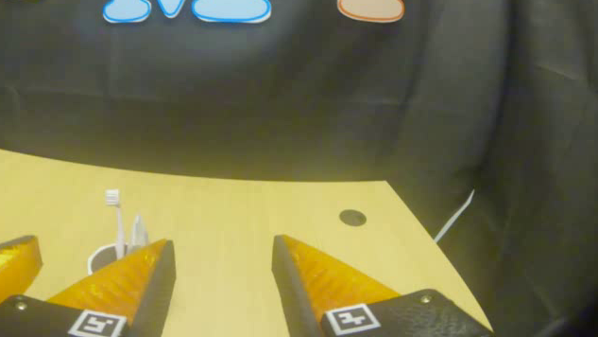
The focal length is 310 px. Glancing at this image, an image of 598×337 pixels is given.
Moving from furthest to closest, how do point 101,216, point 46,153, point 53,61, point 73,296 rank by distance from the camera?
point 46,153 > point 53,61 > point 101,216 > point 73,296

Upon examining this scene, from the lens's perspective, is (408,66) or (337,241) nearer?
(337,241)

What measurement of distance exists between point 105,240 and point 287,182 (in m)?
0.356

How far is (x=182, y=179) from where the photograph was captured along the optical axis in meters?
0.520

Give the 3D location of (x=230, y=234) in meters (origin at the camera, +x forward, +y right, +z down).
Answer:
(0.416, -0.091, 0.109)

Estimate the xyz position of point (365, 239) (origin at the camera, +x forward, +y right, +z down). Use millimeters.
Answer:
(464, 109, 130)

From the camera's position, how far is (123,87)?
1.636 feet

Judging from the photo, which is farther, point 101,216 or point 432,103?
point 432,103

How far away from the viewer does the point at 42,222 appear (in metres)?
0.307

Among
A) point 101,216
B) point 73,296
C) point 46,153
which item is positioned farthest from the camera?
point 46,153

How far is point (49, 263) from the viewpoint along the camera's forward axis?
25.8cm

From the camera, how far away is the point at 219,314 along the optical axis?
290 millimetres

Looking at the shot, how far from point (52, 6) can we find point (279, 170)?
64.3 centimetres

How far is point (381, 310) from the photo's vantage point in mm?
86

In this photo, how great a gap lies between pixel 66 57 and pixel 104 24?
0.122 m

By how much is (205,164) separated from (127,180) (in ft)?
0.584

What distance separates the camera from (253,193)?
0.527m

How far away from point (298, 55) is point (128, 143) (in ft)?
1.327

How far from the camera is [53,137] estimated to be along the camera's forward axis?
0.518 meters

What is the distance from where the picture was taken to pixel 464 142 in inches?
26.62

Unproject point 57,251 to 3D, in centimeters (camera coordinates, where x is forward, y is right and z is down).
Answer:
(28.0, -28.6, 14.0)

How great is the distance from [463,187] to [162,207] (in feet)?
2.418

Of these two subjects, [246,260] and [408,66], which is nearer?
[246,260]
